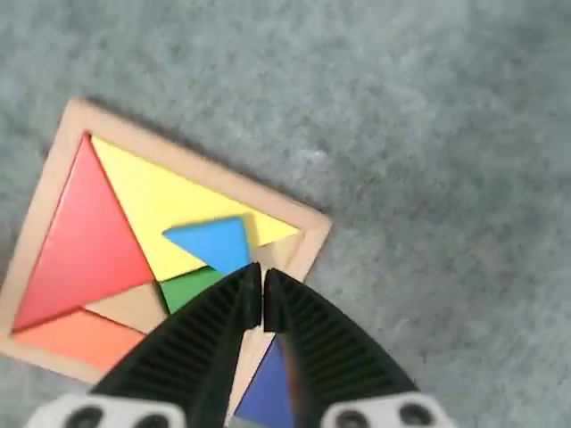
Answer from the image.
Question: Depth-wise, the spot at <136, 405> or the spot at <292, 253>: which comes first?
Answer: The spot at <136, 405>

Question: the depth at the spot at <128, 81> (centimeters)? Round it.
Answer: 17 cm

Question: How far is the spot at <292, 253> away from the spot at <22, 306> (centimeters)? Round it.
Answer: 12 cm

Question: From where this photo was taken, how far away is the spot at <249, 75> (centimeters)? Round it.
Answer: 18 cm

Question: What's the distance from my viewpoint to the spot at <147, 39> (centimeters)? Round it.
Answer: 17 cm

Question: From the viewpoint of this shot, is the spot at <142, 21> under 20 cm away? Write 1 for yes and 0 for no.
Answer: 1

